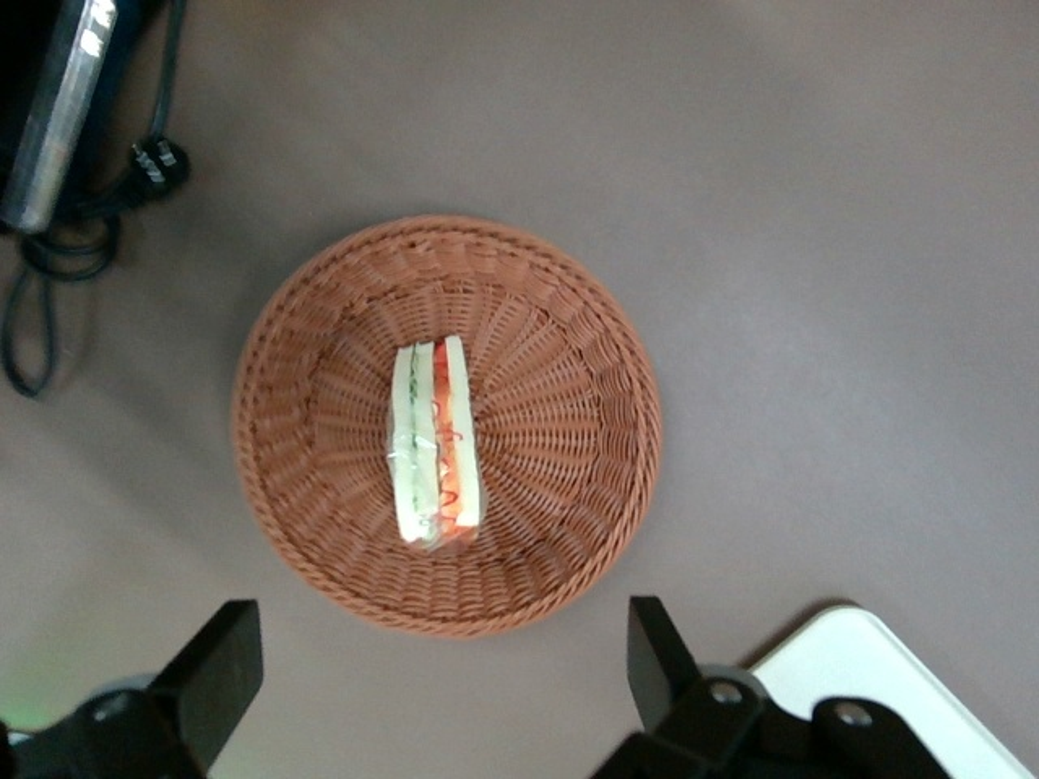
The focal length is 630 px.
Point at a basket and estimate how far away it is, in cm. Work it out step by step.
Location: (552, 408)
Endpoints: (266, 306), (624, 545)
Apparent size = sqrt((624 - 266)**2 + (545 - 306)**2) = 430 px
Actual size ~ 29.2 cm
Distance = focal length * actual size / apparent size = 630 * 29.2 / 430 = 42.8 cm
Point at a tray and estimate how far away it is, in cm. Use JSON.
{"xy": [877, 674], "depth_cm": 49.8}
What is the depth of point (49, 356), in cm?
48.8
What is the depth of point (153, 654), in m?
0.53
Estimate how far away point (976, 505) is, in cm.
47.3
